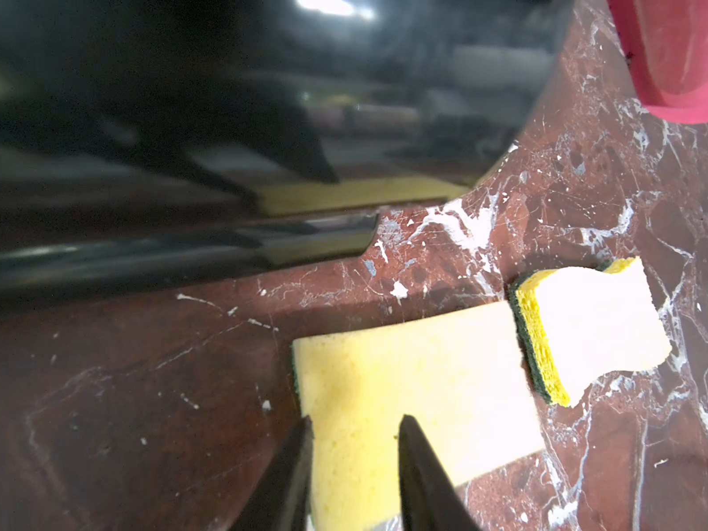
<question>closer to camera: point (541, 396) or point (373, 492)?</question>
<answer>Point (373, 492)</answer>
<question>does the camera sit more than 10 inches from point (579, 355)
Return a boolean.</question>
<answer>False</answer>
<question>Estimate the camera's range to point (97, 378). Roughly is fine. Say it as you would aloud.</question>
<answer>Four inches</answer>
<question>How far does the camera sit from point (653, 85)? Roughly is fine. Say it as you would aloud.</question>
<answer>Six inches</answer>
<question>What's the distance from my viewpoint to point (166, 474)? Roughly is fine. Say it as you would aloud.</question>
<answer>Four inches</answer>
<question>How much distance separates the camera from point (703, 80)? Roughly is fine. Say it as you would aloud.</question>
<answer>Five inches</answer>
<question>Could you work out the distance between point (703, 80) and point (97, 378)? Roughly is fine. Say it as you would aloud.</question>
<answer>Eleven inches</answer>
